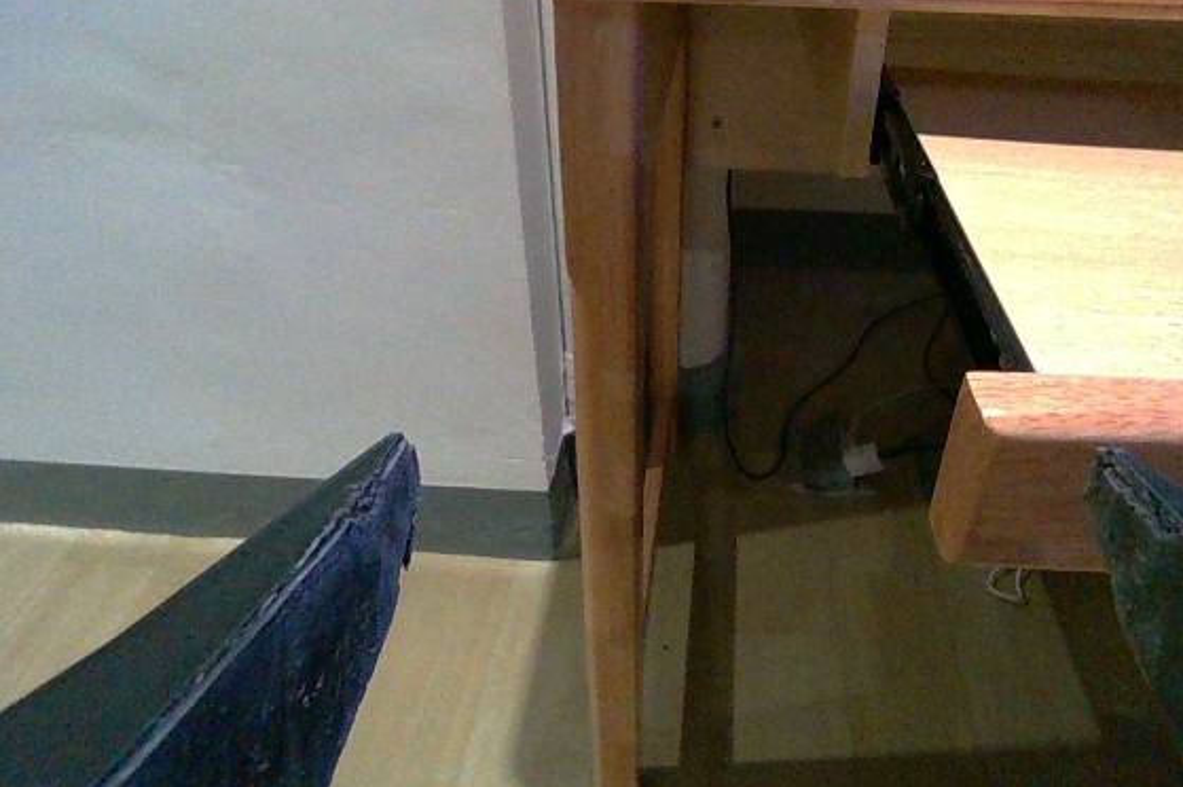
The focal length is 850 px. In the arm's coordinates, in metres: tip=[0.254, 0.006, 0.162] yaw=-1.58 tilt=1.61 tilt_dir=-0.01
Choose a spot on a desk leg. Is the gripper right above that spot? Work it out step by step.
Desk leg: at (619, 49)
Going straight down, the gripper lands: below the picture
Error right in the picture ≈ -0.033 m
Error up in the picture ≈ 0.296 m
Picture right, in the arm's axes = (cos(yaw), sin(yaw)) = (cos(-1.58), sin(-1.58)) = (-0.009, -1.000)
Picture up, in the arm's axes = (-sin(yaw), cos(yaw)) = (1.000, -0.009)
Move = error right · picture right + error up · picture up = -0.033 · (-0.009, -1.000) + 0.296 · (1.000, -0.009) = (0.296, 0.030) m
Target = tip + move = (0.254, 0.006) + (0.296, 0.030) = (0.550, 0.036) m
Length of the move = √(0.296² + 0.030²) = 0.298 m
Lined up (within 0.02 m)? 0.298 ≥ 0.02, so no
